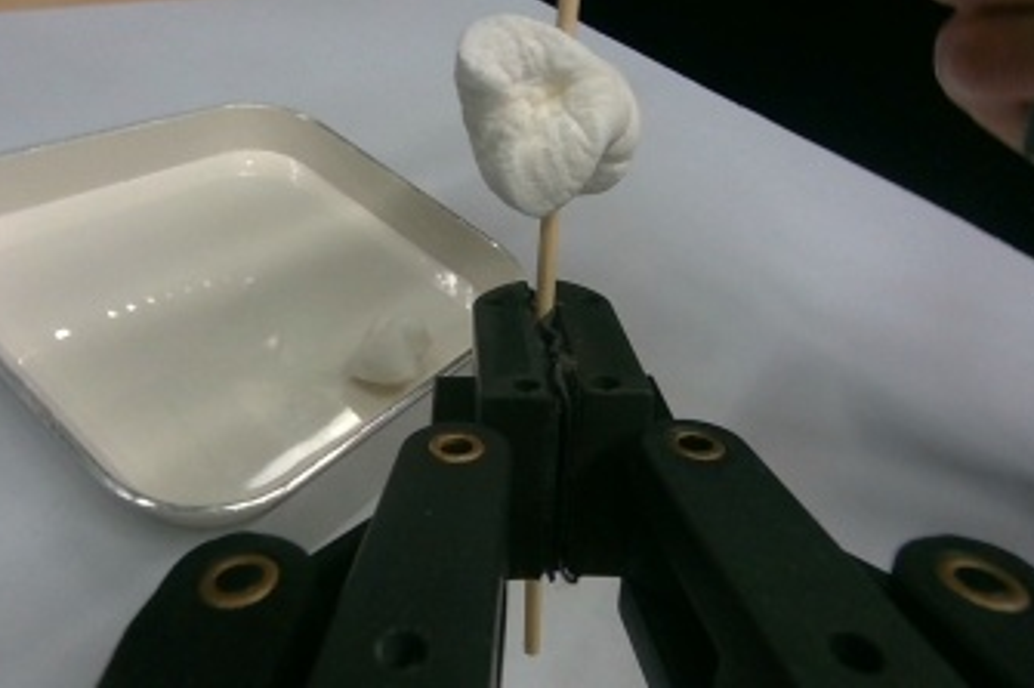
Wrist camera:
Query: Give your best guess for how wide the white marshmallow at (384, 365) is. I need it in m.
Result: 0.022 meters
